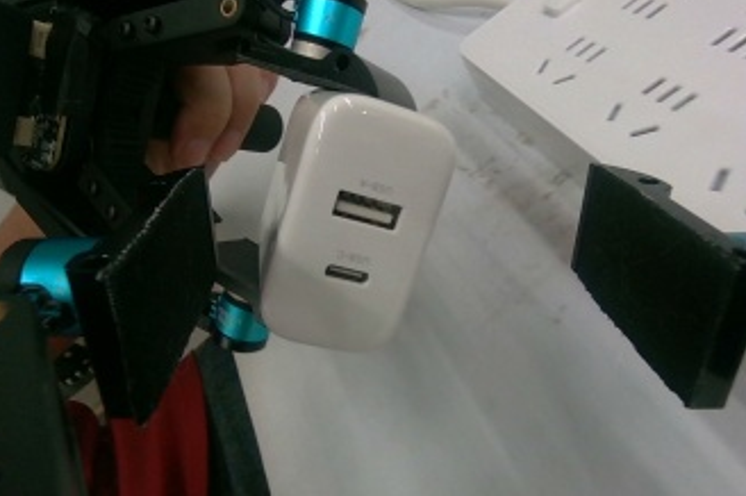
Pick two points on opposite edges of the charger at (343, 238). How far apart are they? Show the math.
Real size: about 5.3 cm
Endpoints: (312, 344), (384, 102)
Apparent size = sqrt((384 - 312)^2 + (344 - 102)^2) = 252 px
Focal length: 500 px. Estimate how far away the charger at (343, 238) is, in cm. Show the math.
Distance from the camera = focal length * real size / apparent size = 500 * 5.3 / 252 = 10.5 cm
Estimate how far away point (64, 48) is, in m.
0.14
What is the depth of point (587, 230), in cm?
10.9
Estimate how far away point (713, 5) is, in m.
0.17
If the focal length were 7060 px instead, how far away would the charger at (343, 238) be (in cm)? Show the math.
Distance from the camera = focal length * real size / apparent size = 7060 * 5.3 / 252 = 148.5 cm
